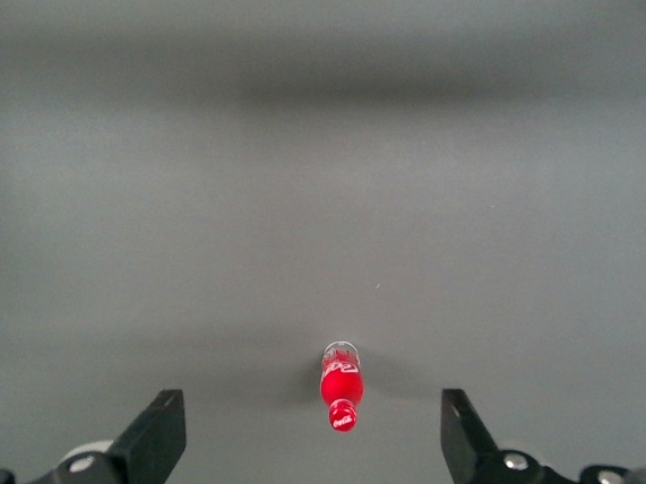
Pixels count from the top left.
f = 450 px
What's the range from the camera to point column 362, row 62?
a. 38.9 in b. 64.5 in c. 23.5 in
c
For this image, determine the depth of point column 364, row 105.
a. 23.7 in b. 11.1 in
a
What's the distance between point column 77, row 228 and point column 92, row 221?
0.9 in.
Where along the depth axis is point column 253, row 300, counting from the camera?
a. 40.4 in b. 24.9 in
b
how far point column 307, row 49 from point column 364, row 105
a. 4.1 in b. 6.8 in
a
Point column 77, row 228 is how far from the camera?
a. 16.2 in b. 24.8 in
b
